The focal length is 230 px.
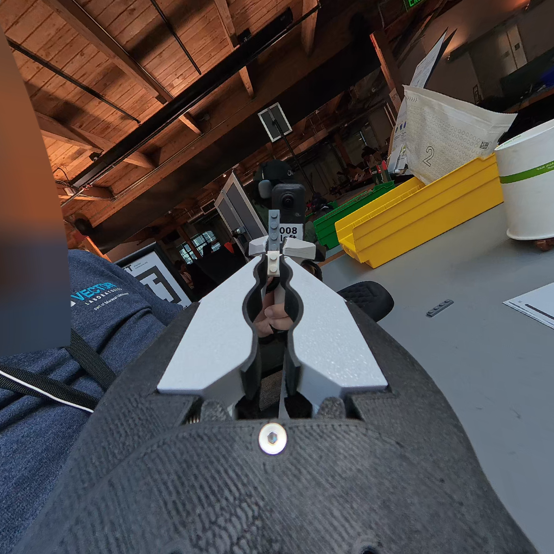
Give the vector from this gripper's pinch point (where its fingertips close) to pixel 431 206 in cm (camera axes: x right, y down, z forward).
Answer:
(29.5, -12.0, 28.9)

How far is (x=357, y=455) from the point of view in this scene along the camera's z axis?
0.048 meters

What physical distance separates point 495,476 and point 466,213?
18.01 inches

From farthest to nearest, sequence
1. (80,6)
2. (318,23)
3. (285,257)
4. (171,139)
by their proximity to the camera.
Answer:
1. (171,139)
2. (318,23)
3. (80,6)
4. (285,257)

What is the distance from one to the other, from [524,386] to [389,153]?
1.321m

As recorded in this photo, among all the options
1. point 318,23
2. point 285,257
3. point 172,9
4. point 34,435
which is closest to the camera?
point 285,257

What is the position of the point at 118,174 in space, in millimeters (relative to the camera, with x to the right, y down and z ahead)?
(-3356, -2171, 4919)

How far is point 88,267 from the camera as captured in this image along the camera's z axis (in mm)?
342

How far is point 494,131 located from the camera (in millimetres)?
382

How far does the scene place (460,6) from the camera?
4.442 metres

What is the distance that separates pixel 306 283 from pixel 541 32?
738.9cm

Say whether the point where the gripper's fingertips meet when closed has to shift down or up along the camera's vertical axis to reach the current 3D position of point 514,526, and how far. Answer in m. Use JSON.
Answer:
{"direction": "down", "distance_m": 0.058}

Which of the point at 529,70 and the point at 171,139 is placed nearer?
the point at 529,70

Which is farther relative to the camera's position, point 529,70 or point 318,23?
point 318,23

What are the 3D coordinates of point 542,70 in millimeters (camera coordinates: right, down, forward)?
(2408, -1877, 2110)

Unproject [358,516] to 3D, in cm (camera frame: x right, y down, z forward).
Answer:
(1.4, 4.1, 4.0)

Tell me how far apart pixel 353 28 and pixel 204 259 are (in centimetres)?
528.7

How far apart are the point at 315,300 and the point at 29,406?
26.1 centimetres

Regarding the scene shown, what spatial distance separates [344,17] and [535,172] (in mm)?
5923

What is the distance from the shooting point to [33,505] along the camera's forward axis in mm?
161

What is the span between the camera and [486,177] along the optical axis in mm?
423

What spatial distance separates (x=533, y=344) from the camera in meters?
0.187

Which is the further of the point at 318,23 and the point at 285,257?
the point at 318,23

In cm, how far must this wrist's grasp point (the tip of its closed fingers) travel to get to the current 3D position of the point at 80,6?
360.4

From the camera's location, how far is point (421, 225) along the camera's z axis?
45.6cm

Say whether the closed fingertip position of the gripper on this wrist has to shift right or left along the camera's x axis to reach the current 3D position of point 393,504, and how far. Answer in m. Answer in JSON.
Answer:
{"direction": "right", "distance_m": 0.022}

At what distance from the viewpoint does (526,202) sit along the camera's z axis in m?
0.266
